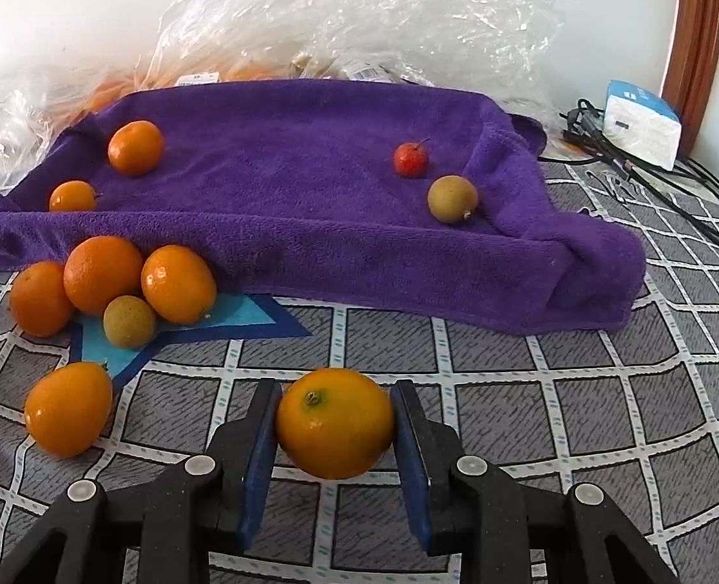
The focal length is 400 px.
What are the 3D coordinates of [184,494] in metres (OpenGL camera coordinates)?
(-0.033, -0.039, -0.063)

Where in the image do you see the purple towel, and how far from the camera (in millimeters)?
(277,187), 233 millimeters

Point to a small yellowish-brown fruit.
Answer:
(129,322)

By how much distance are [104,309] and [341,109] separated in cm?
24.0

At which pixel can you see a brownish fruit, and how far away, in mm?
(452, 199), 199 mm

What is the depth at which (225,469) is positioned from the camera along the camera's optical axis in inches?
2.90

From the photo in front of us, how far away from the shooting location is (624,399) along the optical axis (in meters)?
0.14

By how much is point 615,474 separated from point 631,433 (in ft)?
0.07

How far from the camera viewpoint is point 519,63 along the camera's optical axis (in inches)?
13.43

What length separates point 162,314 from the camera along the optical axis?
0.15 m

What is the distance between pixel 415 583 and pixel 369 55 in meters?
0.38

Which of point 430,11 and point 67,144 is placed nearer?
point 67,144

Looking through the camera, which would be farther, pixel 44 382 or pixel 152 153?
pixel 152 153

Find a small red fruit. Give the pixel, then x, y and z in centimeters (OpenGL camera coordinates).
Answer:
(410, 159), at (3.2, 8.2, -23.5)

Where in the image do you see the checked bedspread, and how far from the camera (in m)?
(554,431), 0.131 m

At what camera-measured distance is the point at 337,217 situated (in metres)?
0.21

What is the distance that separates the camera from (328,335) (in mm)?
163

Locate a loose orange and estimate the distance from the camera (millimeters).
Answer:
(69, 409), 108 millimeters

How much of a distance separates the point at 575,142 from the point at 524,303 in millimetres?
263

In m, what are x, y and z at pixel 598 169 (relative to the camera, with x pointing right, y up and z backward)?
(0.208, 0.104, -0.287)

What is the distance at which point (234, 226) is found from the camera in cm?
15.7

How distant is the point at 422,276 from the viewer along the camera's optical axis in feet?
0.53

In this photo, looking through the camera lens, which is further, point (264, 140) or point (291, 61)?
point (291, 61)
